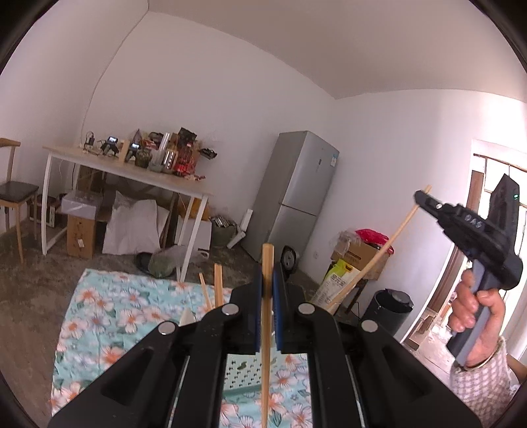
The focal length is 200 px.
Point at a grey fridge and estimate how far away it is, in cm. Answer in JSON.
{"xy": [300, 168], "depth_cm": 208.9}
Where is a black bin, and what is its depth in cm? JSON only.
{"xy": [381, 307], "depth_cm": 119.2}
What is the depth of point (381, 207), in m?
1.774
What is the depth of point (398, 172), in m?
1.662
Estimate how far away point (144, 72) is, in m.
1.527
